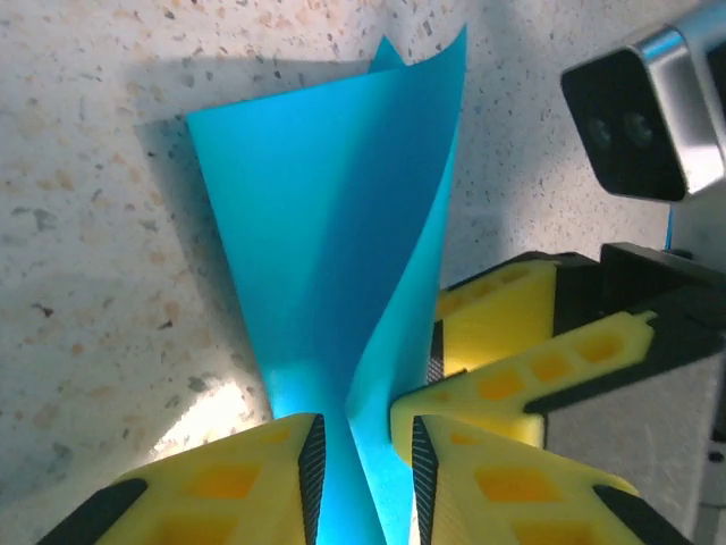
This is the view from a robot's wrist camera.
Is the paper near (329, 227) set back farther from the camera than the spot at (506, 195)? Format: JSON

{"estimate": false}

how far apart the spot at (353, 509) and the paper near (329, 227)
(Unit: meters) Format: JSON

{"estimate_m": 0.077}

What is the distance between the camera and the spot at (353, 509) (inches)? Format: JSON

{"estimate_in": 4.8}

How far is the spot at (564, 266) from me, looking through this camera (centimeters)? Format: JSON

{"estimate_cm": 14.3}

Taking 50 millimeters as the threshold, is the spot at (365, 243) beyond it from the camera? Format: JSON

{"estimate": true}

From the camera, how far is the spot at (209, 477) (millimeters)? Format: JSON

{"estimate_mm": 65}

